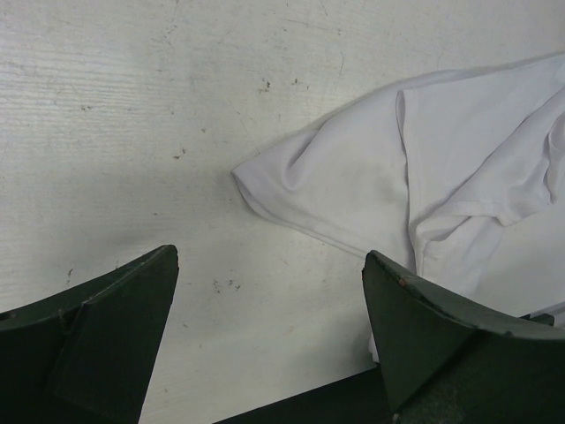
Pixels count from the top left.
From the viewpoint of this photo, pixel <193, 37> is 224 mm away.
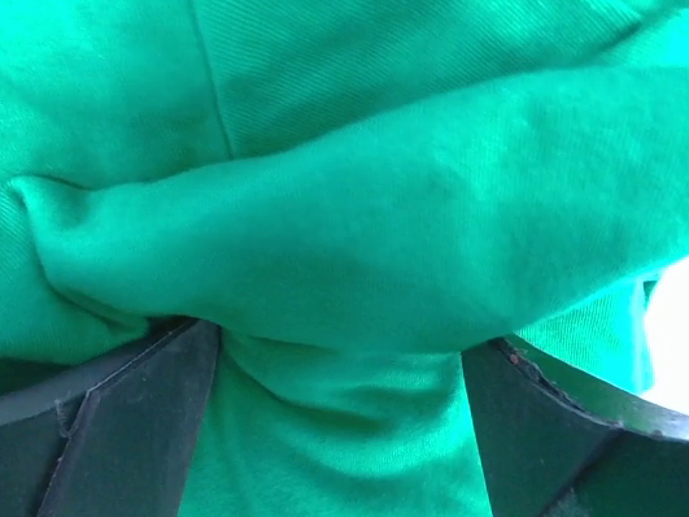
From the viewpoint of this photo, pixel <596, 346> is 140 mm away.
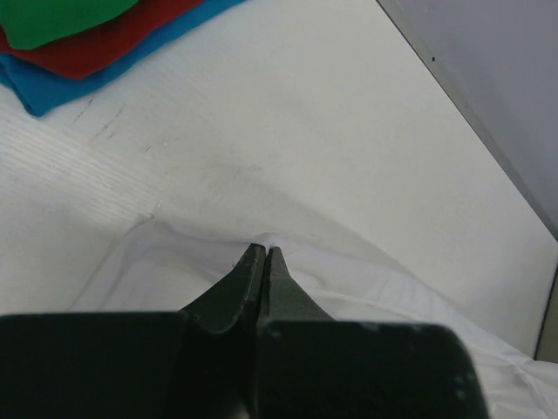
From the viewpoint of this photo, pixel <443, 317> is 407 mm away.
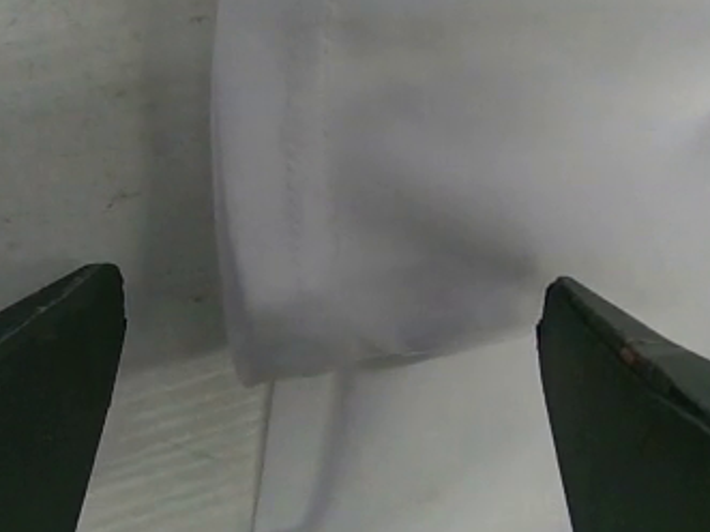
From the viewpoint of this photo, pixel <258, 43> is 146 mm away.
